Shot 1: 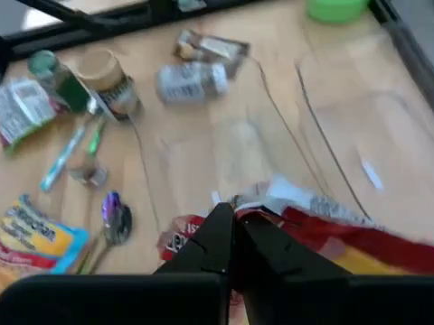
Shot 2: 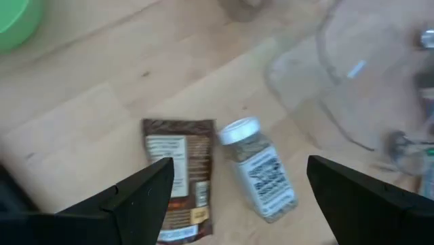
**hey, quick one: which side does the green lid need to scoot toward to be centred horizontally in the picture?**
Right

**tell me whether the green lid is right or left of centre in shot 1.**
Left

